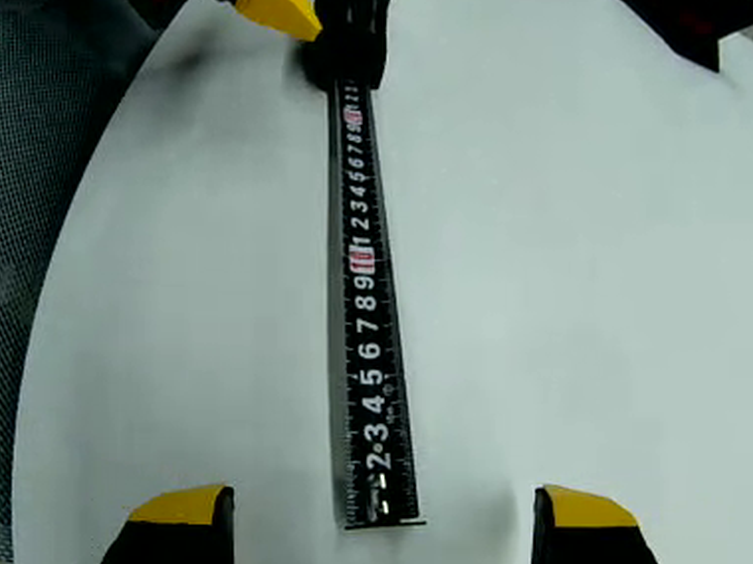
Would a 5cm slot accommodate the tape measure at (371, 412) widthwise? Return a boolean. True
